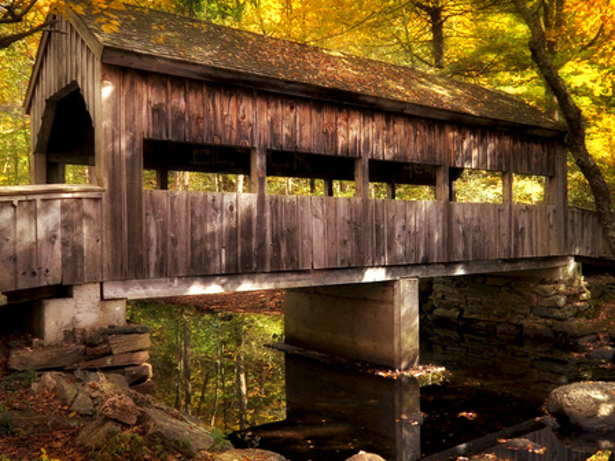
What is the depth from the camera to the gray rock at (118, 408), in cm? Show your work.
Edges: (103, 401), (142, 414)
Real size parallel to the image plane ≈ 35.6 cm
Size in pixels = √((142 − 103)² + (414 − 401)²) = 41 px
Focal length ≈ 580 px
Distance = focal length × real size ÷ size in pixels = 580 × 35.6 ÷ 41 = 503.6 cm
